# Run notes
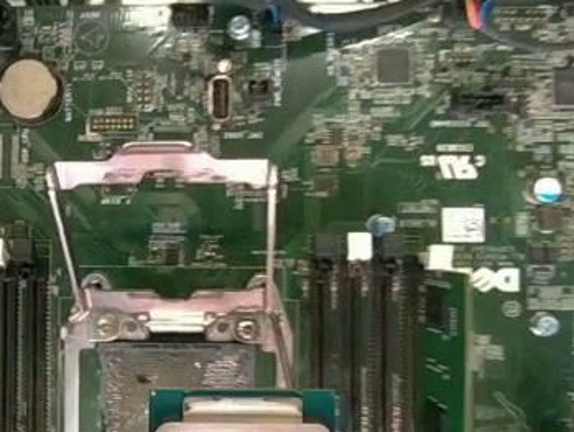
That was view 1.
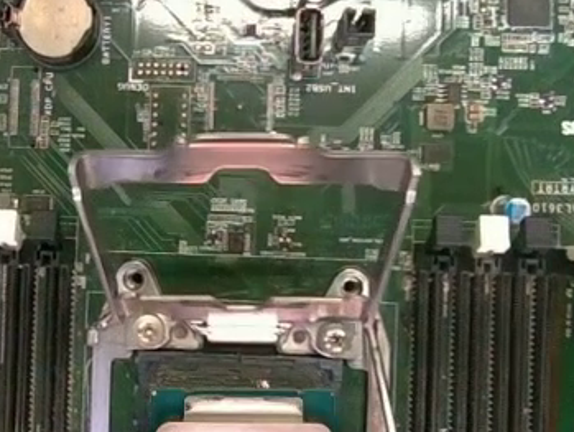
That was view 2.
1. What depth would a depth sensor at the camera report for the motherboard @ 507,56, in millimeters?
Approximately 176 millimeters.
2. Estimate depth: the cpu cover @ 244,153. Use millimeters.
Approximately 170 millimeters.
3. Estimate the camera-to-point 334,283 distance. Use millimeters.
Approximately 169 millimeters.
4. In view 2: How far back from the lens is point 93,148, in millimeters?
Approximately 166 millimeters.
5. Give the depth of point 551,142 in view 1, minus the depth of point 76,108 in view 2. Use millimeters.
61 millimeters.
